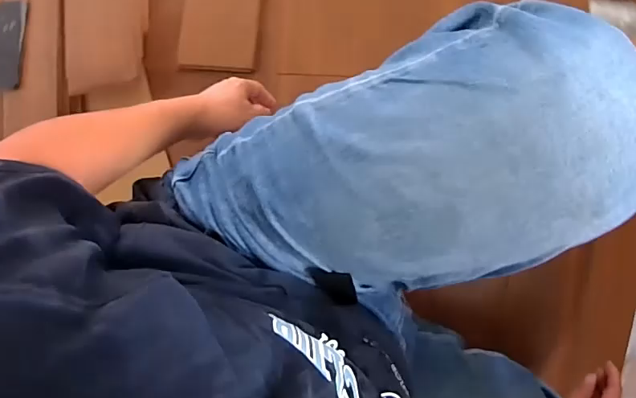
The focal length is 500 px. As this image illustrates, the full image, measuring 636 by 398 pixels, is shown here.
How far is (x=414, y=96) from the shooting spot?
0.901 feet

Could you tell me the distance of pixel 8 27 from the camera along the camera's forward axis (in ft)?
2.35

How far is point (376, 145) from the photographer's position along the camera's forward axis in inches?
11.08

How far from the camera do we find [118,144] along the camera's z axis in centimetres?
45.7

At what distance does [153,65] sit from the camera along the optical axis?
0.76 m

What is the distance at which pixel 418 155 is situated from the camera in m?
0.27

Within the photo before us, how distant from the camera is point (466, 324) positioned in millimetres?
778

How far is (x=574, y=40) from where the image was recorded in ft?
0.73

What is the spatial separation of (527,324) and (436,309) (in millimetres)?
159

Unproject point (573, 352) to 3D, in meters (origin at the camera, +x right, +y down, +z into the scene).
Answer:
(0.430, 0.274, 0.739)

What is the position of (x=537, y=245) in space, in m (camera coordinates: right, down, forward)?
(0.120, 0.029, 0.255)

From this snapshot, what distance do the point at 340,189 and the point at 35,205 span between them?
18.2cm

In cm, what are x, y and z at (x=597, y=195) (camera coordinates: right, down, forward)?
(13.8, 0.3, 22.0)

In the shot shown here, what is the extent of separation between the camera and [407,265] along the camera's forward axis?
324mm
